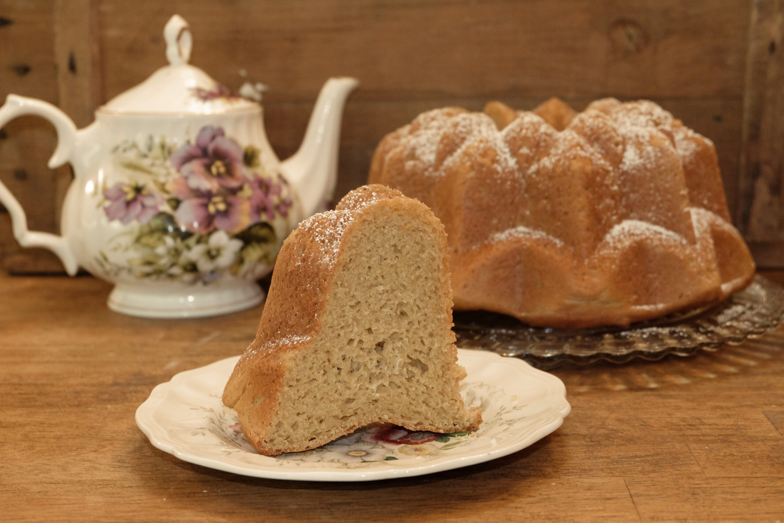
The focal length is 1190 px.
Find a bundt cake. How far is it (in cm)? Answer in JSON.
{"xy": [572, 211], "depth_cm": 64.6}
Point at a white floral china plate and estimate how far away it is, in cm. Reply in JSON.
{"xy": [365, 449], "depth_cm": 52.4}
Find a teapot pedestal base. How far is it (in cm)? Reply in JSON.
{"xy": [183, 300], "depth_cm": 74.5}
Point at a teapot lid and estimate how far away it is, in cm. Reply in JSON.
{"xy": [178, 84], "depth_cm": 72.6}
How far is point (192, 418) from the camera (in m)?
0.536
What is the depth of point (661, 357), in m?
0.631
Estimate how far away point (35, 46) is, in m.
0.822
